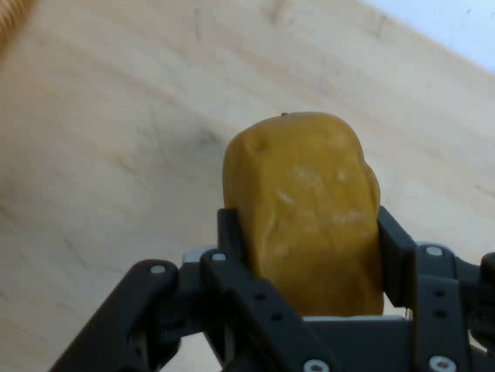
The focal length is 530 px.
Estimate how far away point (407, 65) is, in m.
0.332
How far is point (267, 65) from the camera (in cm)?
31.1
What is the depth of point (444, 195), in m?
0.315
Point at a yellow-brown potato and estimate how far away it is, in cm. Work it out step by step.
Position in the image: (301, 186)
Edge pixels: (239, 217), (376, 212)
Apparent span = √((376 − 239)² + (217 − 212)²) = 137 px
Actual span ≈ 4.5 cm
Depth = focal length × actual span / apparent span = 530 × 4.5 / 137 = 17.4 cm
